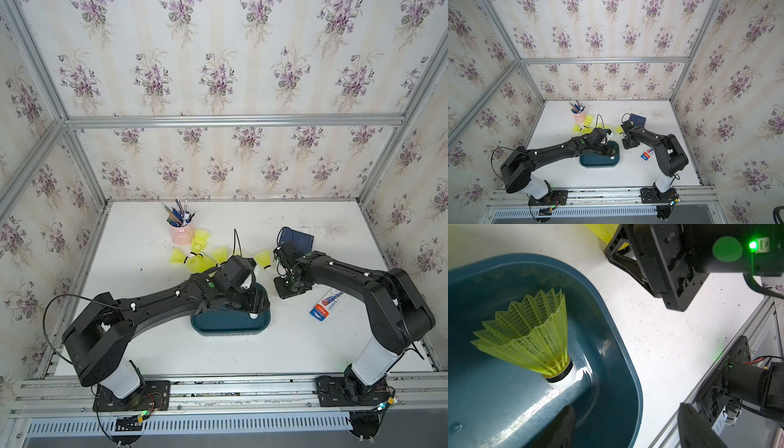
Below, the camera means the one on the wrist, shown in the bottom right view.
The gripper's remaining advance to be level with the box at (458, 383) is 1.2in.
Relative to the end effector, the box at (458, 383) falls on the left.
